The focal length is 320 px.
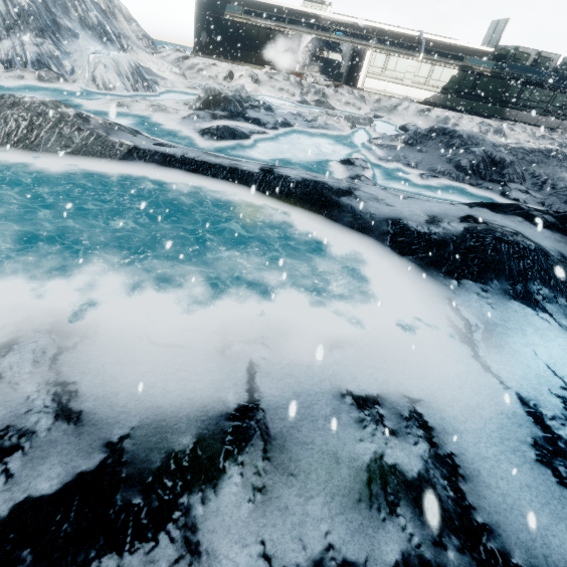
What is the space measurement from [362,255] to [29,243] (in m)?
6.29

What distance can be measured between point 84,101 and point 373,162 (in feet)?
38.6

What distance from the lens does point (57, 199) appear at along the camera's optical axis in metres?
6.67

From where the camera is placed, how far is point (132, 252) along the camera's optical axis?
18.9ft

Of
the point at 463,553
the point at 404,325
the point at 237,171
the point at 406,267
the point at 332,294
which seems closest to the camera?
the point at 463,553

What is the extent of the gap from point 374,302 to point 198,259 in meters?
3.32

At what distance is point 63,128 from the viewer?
8166 mm

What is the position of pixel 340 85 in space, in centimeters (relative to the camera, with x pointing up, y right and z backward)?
(1564, 445, -2490)

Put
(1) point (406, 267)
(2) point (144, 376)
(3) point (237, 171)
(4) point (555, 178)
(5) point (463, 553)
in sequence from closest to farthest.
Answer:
(5) point (463, 553), (2) point (144, 376), (1) point (406, 267), (3) point (237, 171), (4) point (555, 178)

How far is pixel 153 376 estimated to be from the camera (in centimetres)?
371

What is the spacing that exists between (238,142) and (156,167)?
431 centimetres

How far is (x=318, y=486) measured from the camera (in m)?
2.94

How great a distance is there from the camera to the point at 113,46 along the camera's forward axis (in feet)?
56.2

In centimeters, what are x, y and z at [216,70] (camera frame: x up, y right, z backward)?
(1483, -468, -2161)

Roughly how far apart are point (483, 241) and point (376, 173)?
21.1 ft

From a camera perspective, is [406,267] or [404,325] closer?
[404,325]

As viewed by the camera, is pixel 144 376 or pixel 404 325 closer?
pixel 144 376

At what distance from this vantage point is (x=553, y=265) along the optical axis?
687 cm

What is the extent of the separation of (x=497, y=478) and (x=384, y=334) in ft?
7.04

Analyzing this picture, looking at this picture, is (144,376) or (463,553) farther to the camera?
(144,376)

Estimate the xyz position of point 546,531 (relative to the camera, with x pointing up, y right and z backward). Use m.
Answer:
(-2.21, 2.35, -3.07)

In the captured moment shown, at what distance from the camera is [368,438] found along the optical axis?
346 centimetres

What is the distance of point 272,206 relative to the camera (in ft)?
26.0
